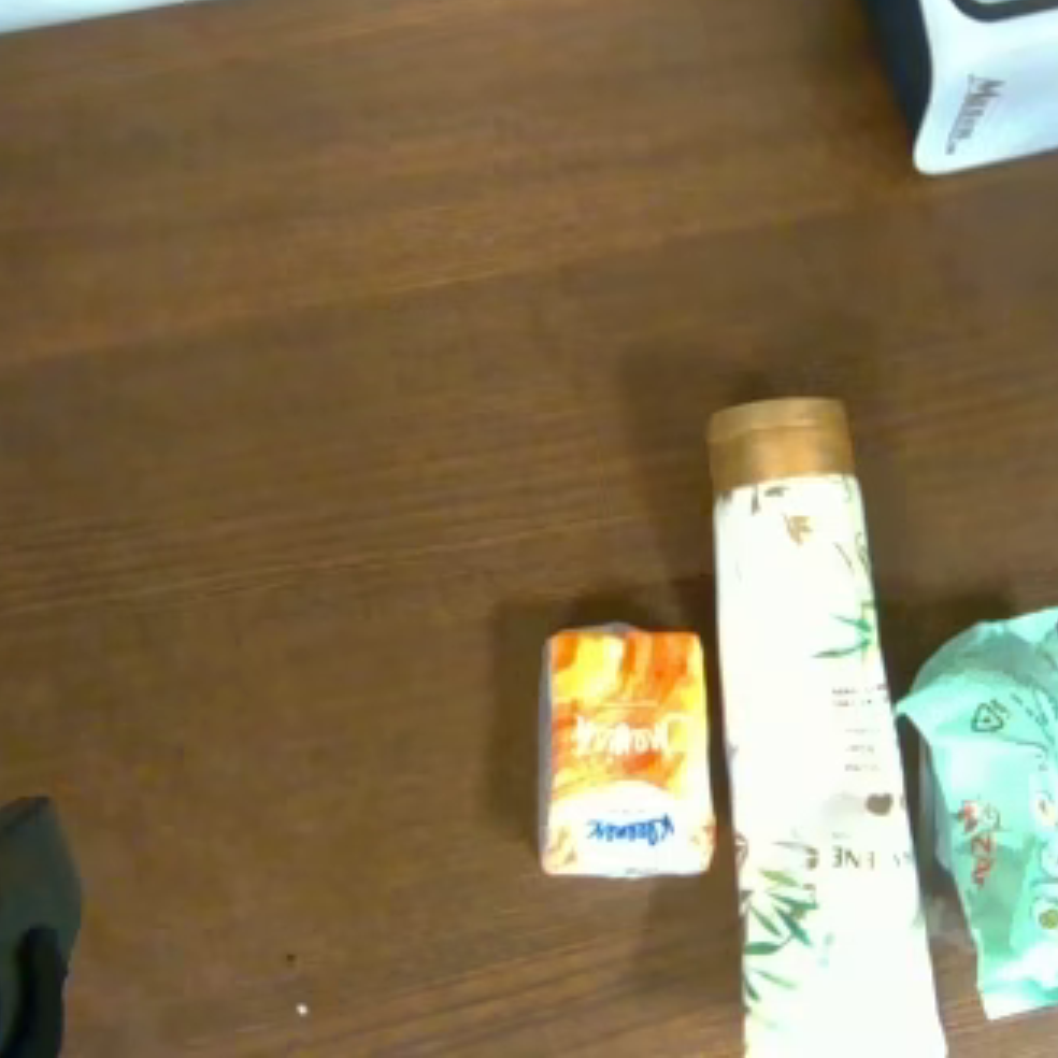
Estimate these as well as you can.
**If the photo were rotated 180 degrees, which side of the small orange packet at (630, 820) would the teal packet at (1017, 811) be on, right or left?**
left

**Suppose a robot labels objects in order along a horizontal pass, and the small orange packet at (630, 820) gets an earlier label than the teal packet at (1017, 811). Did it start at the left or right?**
left

